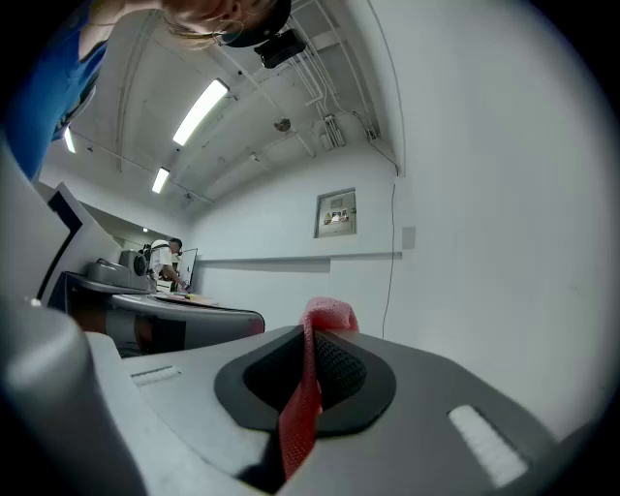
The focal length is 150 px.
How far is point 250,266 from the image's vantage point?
2.193 metres

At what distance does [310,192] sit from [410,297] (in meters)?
1.566

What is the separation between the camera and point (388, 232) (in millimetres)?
1166

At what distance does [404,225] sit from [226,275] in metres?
2.805

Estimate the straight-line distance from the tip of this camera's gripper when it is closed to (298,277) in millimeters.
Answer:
1610

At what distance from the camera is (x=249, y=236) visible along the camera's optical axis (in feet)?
7.136

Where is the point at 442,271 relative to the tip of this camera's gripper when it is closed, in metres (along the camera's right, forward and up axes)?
(0.561, 0.374, -0.029)

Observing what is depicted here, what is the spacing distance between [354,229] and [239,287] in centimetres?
194.6

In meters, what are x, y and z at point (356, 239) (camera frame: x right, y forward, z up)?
(0.436, 1.313, 0.113)

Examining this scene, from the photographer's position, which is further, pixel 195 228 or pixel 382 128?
pixel 195 228

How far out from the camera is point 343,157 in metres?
1.645

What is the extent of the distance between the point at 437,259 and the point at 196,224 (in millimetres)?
5432

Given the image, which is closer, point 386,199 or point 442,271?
point 442,271

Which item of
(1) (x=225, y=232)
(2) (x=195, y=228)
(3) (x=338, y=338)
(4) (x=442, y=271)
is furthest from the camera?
(2) (x=195, y=228)

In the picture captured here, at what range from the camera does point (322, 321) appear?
0.104 metres

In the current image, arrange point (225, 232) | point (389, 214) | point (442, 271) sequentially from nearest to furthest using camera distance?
1. point (442, 271)
2. point (389, 214)
3. point (225, 232)

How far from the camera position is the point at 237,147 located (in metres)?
2.066

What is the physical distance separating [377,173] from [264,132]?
5.796 ft

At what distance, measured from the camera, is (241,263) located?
2.333 m

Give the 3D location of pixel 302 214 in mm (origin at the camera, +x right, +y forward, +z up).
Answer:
(-75, 1735, 453)

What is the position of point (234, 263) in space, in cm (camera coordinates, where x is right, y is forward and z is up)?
(-131.4, 243.4, -21.4)

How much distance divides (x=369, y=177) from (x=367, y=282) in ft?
3.542

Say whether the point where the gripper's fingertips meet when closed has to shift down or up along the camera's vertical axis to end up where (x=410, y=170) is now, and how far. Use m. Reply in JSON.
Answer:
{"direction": "up", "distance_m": 0.638}

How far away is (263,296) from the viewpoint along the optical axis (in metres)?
1.895

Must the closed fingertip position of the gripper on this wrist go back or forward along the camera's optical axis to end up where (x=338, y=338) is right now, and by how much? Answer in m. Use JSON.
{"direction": "back", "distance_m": 0.024}

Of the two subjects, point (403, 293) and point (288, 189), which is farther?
point (288, 189)

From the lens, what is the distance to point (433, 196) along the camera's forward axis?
1.681ft
